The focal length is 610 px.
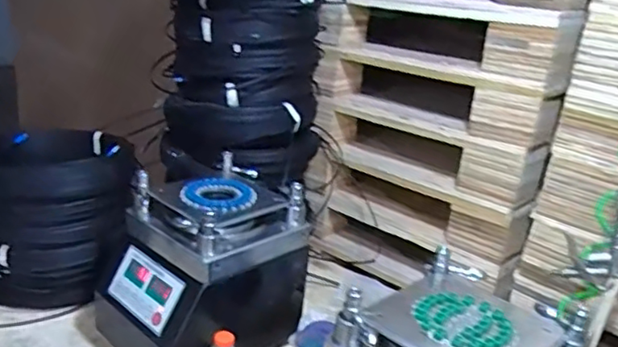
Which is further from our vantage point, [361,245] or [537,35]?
[361,245]

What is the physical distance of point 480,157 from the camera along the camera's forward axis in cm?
121.6

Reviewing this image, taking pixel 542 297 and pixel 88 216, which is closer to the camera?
pixel 88 216

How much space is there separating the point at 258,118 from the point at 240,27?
0.609ft

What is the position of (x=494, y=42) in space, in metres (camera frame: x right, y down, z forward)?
(0.329, -0.234, 1.152)

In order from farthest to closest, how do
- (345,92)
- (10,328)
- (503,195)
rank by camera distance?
(345,92) > (503,195) > (10,328)

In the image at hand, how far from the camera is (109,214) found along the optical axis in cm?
107.4

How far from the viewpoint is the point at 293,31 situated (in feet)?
4.098

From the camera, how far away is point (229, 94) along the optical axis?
1.229 m

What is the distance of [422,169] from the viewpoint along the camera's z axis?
1325mm

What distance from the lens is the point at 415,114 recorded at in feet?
4.301

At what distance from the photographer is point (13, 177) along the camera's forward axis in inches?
39.26

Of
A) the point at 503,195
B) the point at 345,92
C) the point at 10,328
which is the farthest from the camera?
the point at 345,92

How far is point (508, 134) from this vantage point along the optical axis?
117.2 cm

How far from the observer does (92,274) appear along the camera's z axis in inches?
42.56

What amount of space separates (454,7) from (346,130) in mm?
420

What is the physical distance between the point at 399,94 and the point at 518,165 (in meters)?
0.422

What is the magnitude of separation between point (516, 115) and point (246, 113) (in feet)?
1.683

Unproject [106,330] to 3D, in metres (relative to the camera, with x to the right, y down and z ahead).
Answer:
(-0.358, 0.278, 1.044)

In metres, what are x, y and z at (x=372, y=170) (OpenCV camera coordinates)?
(0.146, -0.007, 1.452)

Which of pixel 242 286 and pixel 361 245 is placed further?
pixel 361 245

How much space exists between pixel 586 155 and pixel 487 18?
0.294 meters

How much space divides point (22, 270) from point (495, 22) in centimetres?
95.4
